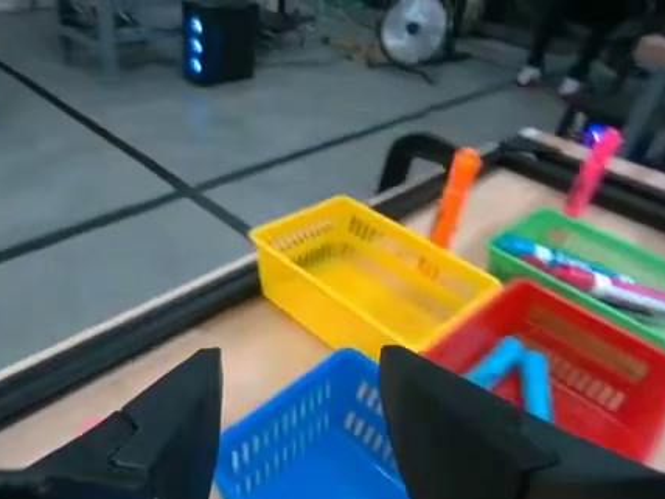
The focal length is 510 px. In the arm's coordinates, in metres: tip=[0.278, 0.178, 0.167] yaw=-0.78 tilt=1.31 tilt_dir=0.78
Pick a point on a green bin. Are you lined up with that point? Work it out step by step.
Green bin: pixel (608, 280)
Where the gripper would land if lowered straight down: below the picture
Offset right in the picture ≈ 0.247 m
Offset up in the picture ≈ 0.221 m
Picture right, in the arm's axes = (cos(yaw), sin(yaw)) = (cos(-0.78), sin(-0.78)) = (0.711, -0.703)
Picture up, in the arm's axes = (-sin(yaw), cos(yaw)) = (0.703, 0.711)
Move = offset right × picture right + offset up × picture up = 0.247 × (0.711, -0.703) + 0.221 × (0.703, 0.711) = (0.331, -0.017) m
Target = tip + move = (0.278, 0.178) + (0.331, -0.017) = (0.609, 0.161) m
Distance to move = √(0.331² + (-0.017)²) = 0.331 m
Lined up (within 0.02 m)? 0.331 ≥ 0.02, so no
